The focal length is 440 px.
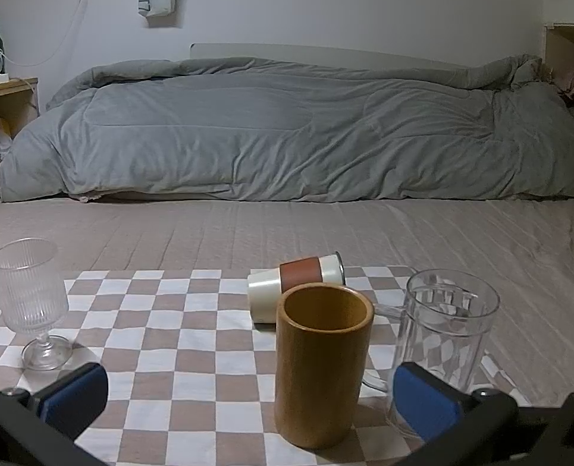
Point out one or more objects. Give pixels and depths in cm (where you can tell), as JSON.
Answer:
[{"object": "bamboo cup", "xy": [322, 364], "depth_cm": 29.7}, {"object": "clear glass mug", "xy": [441, 349]}]

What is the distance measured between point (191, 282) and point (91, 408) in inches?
18.39

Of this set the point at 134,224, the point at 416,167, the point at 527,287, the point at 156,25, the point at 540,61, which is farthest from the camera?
the point at 540,61

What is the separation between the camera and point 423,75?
1421 mm

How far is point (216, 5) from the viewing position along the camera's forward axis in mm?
1326

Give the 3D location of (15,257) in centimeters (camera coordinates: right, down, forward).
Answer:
(-27.0, 2.2, 38.4)

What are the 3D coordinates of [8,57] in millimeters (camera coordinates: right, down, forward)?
(-975, -644, 1267)

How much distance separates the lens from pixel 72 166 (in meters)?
1.049

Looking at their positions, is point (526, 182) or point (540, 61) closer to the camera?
point (526, 182)

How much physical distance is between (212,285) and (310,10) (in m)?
1.165

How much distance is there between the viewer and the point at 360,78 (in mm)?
1377

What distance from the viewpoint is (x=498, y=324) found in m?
0.641

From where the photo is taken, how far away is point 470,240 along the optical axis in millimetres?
950

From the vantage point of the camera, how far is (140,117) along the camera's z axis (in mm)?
1123

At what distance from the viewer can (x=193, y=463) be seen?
1.008 feet

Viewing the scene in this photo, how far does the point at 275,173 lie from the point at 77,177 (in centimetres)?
51.7

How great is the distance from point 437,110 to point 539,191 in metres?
0.404

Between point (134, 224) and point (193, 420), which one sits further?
point (134, 224)
